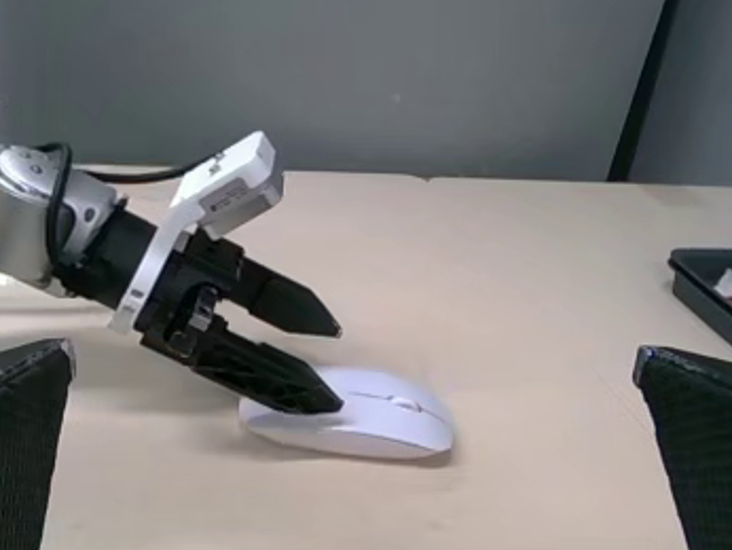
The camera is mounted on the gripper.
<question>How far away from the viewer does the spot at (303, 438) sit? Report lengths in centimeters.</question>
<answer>41.0 cm.</answer>
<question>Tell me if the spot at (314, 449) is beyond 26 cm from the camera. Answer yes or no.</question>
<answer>Yes.</answer>
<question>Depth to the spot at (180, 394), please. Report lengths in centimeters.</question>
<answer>42.7 cm.</answer>
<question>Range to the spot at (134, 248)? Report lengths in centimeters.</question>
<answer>40.0 cm.</answer>
